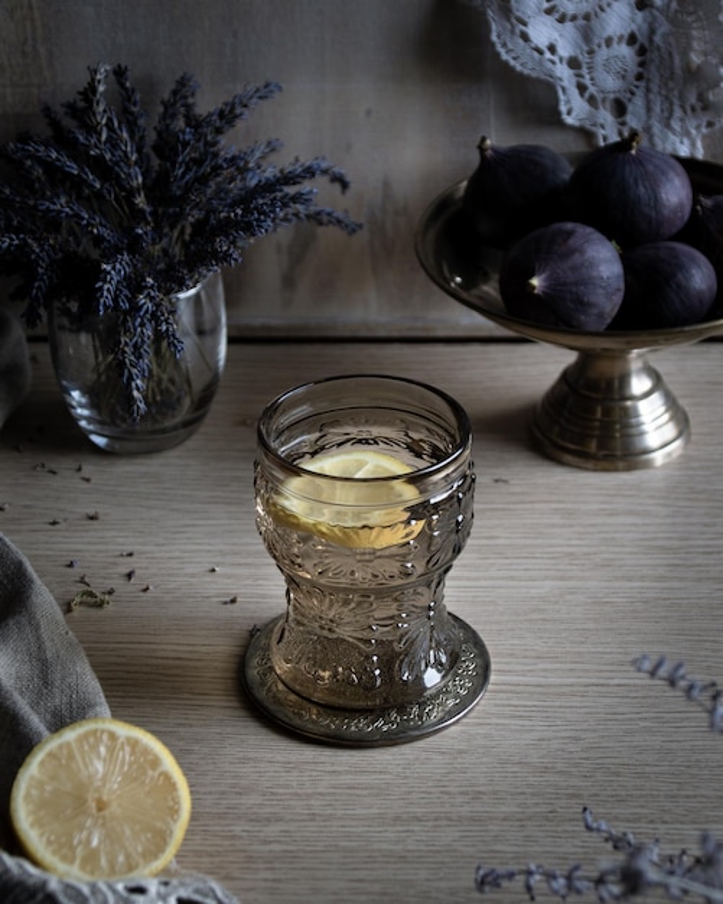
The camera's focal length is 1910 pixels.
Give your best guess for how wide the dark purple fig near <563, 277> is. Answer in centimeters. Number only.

5.3

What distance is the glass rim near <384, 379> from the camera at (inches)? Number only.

29.3

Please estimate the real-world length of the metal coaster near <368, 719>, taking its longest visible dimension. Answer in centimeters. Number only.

8.6

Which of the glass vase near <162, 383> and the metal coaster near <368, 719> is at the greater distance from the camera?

glass vase

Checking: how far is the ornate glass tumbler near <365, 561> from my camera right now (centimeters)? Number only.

69.6

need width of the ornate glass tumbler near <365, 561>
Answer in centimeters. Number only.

6.9

